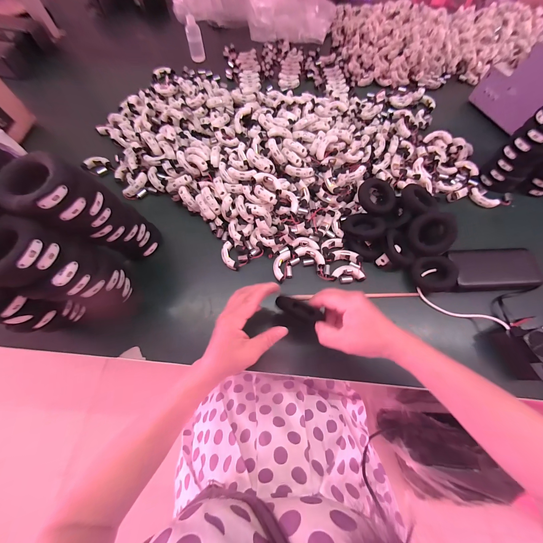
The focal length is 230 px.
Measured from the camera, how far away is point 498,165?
467 millimetres

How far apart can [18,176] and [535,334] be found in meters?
0.70

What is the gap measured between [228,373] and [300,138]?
1.461ft

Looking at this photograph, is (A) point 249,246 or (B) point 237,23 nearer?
(A) point 249,246

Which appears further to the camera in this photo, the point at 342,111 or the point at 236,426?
the point at 342,111

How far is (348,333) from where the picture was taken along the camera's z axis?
0.868 feet

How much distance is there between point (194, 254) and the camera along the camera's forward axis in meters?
0.53

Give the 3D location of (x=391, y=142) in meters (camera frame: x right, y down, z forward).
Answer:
(0.264, -0.284, 0.507)

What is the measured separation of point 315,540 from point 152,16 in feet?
4.12

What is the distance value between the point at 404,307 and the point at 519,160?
14.38 inches

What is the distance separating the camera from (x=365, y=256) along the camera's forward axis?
0.43 meters

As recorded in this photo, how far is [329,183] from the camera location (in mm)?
451

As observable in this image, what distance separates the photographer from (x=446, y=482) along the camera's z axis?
2.414 feet

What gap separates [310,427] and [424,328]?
0.840 feet

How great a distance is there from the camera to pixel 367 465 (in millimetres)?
427

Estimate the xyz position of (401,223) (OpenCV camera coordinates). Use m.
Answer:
(0.238, -0.088, 0.424)

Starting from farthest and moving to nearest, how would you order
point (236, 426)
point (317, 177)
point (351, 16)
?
point (351, 16), point (317, 177), point (236, 426)

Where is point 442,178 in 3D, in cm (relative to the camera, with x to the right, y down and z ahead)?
(37.4, -20.4, 50.5)

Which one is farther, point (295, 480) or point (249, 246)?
point (249, 246)

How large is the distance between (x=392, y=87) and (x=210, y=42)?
56.4 cm

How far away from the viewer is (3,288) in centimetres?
24.4

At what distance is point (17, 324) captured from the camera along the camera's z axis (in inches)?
11.60

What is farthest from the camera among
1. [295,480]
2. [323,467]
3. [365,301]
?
[323,467]
